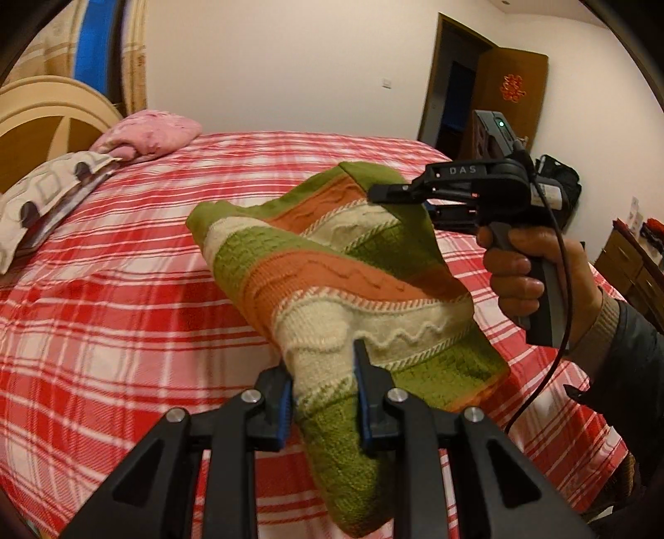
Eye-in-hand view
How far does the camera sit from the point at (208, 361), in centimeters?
I'd say 20.9 centimeters.
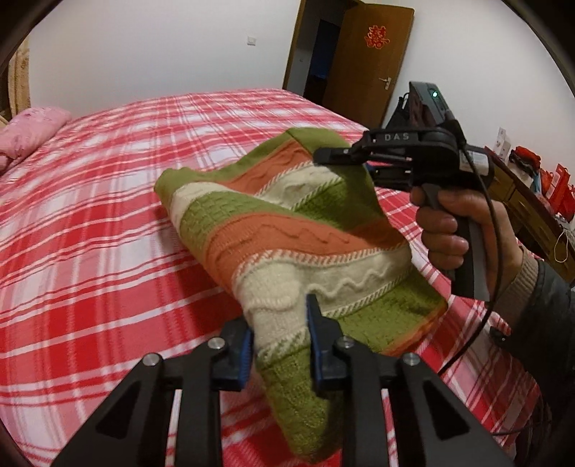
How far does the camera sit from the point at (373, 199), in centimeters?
I'd say 21.1 centimeters.
